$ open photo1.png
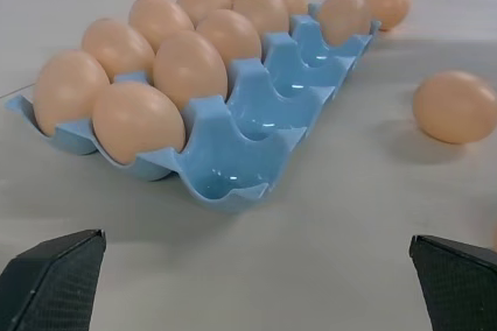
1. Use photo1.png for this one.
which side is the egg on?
left
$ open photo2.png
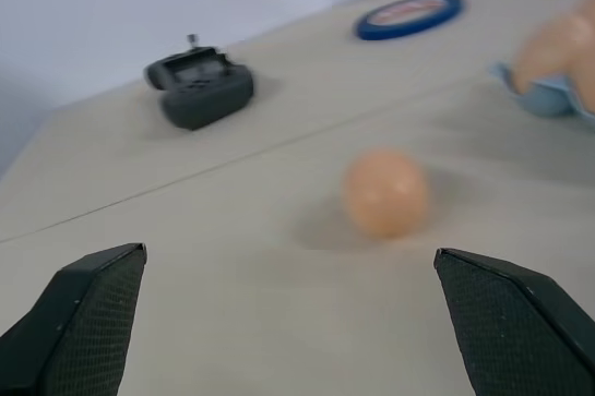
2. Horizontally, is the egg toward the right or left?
right
